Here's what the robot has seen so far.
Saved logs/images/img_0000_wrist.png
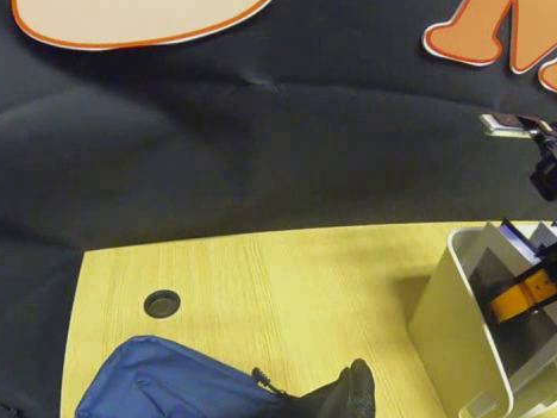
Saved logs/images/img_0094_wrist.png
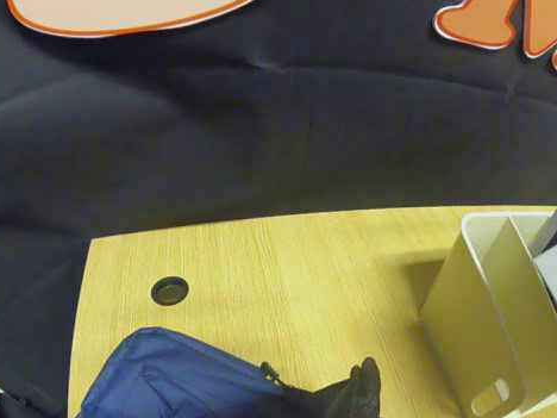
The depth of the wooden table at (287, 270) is 595 mm.
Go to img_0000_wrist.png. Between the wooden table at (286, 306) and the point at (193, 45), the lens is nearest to the point at (193, 45).
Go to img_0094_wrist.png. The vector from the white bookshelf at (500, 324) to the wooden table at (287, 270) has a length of 343 mm.
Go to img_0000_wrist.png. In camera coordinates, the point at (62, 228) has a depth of 566 mm.
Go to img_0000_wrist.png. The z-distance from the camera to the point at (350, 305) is 564 mm.
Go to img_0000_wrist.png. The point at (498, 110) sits 511 mm from the camera.
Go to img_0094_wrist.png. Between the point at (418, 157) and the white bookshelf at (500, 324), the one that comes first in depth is the white bookshelf at (500, 324).
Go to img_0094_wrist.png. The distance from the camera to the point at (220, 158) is 551 mm.
